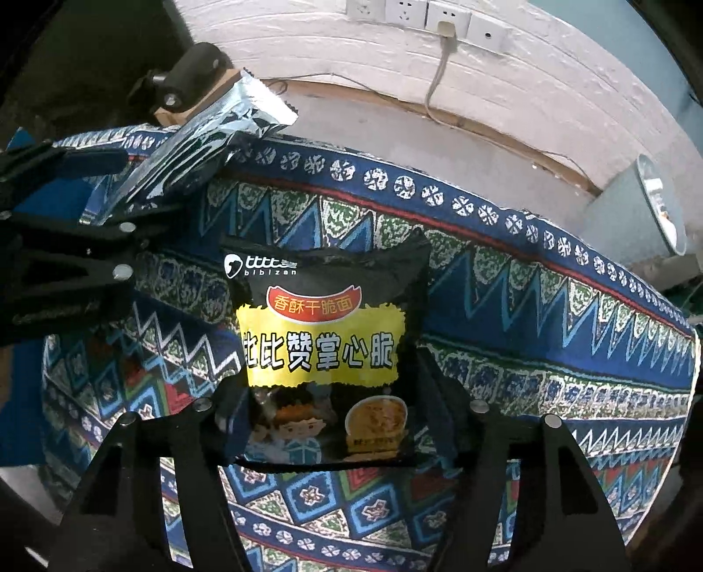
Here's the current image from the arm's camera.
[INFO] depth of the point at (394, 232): 120 millimetres
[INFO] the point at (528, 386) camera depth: 108 millimetres
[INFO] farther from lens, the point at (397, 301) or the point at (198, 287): the point at (198, 287)
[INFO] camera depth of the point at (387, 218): 120 millimetres
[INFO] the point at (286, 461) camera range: 89 millimetres
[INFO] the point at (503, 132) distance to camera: 520 millimetres
